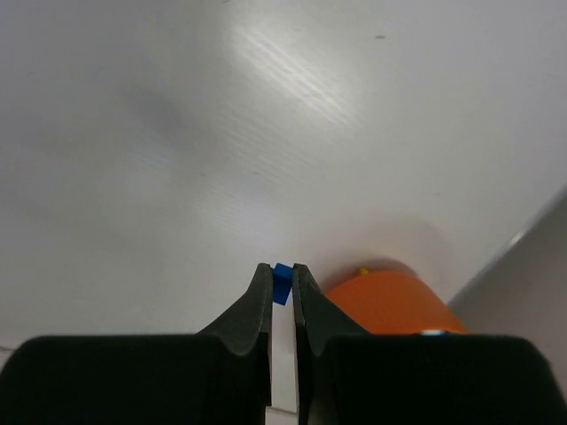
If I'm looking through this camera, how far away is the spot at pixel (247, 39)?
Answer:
22.6 cm
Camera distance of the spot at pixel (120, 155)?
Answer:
24.6 cm
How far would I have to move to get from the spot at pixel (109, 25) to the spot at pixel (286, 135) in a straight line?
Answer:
13.1 cm
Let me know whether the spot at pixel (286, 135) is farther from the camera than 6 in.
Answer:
yes
